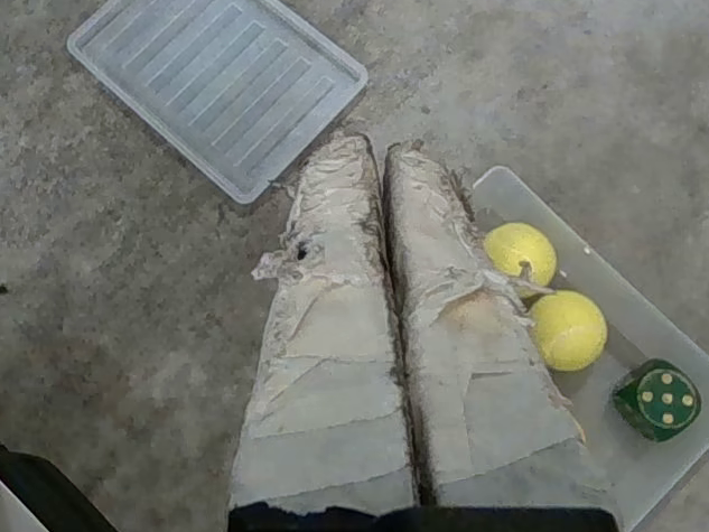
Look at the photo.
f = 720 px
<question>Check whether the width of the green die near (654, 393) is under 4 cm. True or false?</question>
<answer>False</answer>
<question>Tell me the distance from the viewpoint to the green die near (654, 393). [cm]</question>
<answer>55.6 cm</answer>
